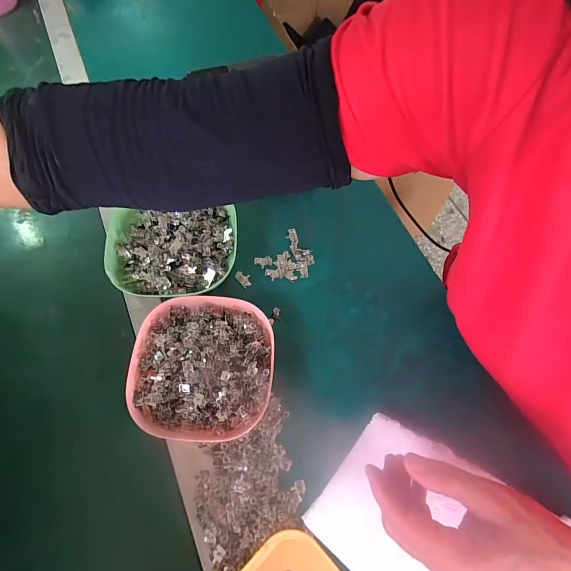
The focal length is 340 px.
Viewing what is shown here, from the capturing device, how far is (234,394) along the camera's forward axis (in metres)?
0.323

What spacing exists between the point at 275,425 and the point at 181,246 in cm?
21.1

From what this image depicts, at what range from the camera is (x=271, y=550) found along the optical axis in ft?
0.960

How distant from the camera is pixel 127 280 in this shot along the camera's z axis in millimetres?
376

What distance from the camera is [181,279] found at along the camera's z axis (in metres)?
0.374

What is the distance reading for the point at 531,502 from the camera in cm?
21.2

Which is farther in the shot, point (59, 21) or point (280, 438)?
point (59, 21)

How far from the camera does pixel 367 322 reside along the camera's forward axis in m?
0.379

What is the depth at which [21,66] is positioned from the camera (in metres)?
0.528

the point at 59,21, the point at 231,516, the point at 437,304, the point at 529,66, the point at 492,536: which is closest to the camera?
the point at 529,66

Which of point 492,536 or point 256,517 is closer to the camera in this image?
point 492,536

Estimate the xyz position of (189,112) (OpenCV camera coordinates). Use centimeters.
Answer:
(-5.3, -9.6, 19.0)

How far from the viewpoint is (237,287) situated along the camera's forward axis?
1.292ft

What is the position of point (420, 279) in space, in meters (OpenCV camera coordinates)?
(0.154, -0.007, 0.393)

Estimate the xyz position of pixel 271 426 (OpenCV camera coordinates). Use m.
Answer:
(-0.013, 0.137, 0.334)

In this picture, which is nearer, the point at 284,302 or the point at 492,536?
the point at 492,536

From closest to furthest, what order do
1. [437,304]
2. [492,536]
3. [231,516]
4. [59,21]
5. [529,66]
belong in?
1. [529,66]
2. [492,536]
3. [231,516]
4. [437,304]
5. [59,21]

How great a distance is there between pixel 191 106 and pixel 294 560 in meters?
0.355

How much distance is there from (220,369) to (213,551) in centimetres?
15.0

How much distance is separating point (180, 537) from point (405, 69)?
0.413 m

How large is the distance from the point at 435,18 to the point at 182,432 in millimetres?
335

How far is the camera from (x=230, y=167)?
8.06 inches

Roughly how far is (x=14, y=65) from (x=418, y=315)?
2.279ft
